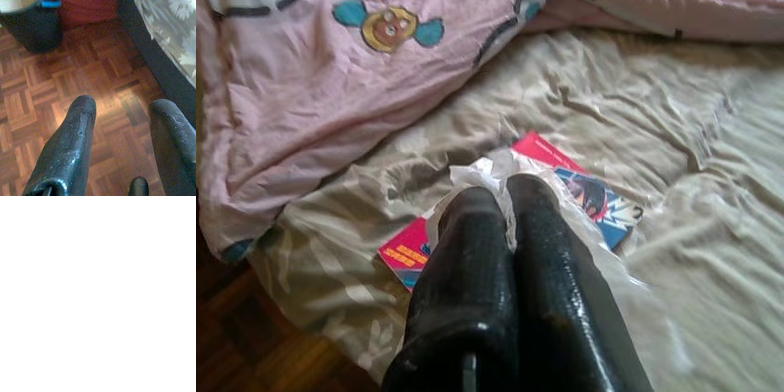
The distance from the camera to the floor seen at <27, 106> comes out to 0.79 metres.
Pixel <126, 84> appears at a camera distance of 0.77 metres.
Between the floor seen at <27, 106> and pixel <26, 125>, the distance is 0.09 metres.
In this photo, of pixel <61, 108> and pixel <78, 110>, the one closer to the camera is pixel <78, 110>.
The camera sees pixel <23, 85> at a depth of 0.83 metres.
